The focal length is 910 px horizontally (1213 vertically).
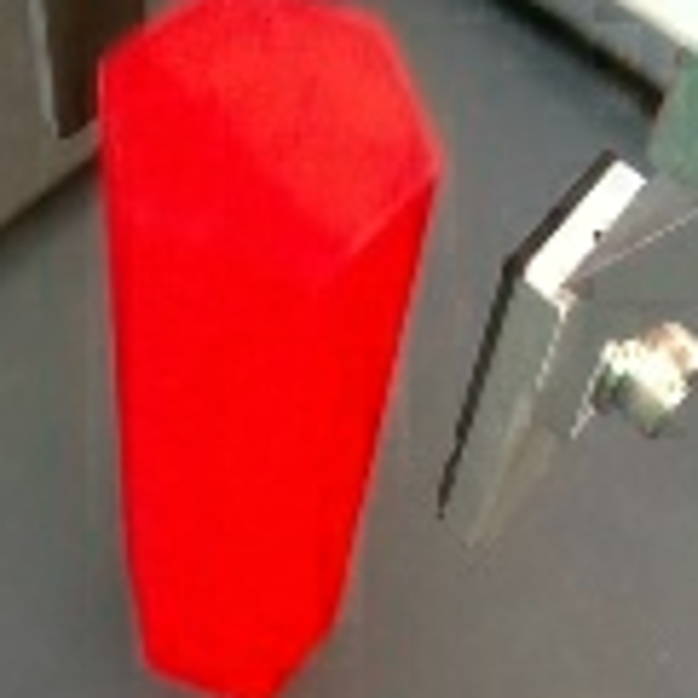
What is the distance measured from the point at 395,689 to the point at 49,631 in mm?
78

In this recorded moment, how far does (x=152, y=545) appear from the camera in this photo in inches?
6.41

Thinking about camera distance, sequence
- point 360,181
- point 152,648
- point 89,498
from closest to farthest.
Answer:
point 360,181 → point 152,648 → point 89,498

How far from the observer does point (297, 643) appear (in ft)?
0.61

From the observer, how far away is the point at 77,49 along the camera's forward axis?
13.1cm

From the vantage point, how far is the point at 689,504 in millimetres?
240

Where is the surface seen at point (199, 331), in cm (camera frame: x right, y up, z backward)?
(-2.1, 0.2, -12.7)

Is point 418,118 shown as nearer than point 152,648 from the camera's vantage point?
Yes

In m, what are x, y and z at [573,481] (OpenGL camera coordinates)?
(0.056, -0.026, -0.238)

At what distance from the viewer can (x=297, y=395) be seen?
131 mm

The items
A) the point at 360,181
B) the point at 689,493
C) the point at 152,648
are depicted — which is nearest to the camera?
the point at 360,181

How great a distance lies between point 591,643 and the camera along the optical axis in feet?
0.71

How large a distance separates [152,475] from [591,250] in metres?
0.08

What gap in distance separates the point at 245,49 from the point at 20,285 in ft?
0.42

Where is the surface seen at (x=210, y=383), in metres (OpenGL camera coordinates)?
(-0.021, -0.004, -0.132)

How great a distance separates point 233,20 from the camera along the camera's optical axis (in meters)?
0.14

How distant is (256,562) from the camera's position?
0.515 ft

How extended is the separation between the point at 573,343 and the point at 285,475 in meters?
0.05

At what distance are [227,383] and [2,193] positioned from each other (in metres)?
0.14

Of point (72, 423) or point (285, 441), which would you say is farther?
point (72, 423)

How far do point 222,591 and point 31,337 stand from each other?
0.10 meters

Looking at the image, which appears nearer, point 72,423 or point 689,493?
point 72,423

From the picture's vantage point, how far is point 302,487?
0.15m
